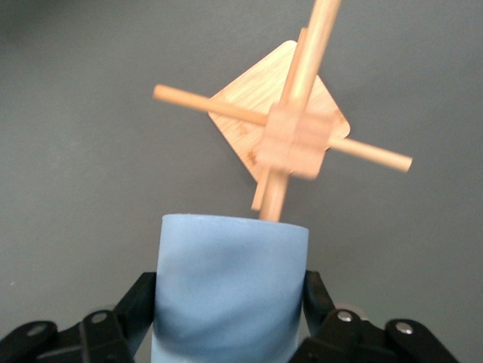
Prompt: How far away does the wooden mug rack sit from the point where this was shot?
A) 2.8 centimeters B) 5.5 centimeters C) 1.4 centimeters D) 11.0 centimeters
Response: D

